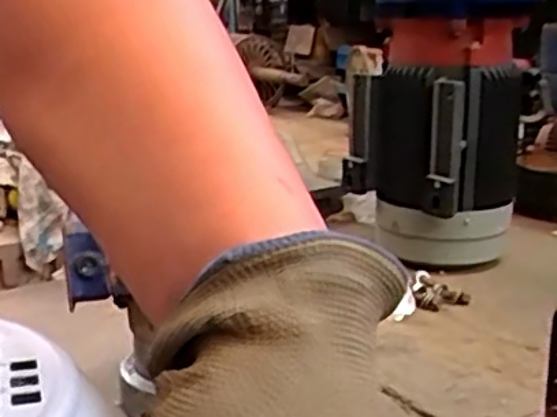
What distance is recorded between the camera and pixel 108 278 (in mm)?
845

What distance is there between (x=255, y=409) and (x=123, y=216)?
0.318 feet

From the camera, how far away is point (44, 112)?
29.1 cm

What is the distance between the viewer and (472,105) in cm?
140.7

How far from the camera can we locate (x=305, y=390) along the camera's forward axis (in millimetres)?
197

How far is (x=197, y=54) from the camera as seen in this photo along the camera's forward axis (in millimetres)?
286

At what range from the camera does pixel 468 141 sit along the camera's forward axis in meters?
1.43

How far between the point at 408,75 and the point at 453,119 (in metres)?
0.12

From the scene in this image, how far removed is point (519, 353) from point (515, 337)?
6.3 centimetres

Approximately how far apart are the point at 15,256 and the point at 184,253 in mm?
1251

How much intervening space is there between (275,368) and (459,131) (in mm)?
1283

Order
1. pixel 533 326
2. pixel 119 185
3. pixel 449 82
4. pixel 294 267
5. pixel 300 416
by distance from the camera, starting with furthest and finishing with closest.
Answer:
pixel 449 82, pixel 533 326, pixel 119 185, pixel 294 267, pixel 300 416

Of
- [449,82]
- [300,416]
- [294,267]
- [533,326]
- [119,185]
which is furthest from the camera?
[449,82]

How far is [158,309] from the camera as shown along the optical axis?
25.9 centimetres

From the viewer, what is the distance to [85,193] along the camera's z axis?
282 mm

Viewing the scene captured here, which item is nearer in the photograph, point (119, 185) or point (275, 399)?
point (275, 399)

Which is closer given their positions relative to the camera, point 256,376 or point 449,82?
point 256,376

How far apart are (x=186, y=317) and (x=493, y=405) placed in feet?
2.91

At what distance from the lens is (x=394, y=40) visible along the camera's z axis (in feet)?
4.95

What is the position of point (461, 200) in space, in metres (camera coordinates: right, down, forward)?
(0.348, -0.016, 1.453)

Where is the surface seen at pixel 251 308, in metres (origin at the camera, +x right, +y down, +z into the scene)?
(-0.007, 0.027, 0.206)

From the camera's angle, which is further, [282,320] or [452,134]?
[452,134]

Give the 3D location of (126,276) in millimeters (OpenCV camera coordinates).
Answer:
(-56, 25, 280)
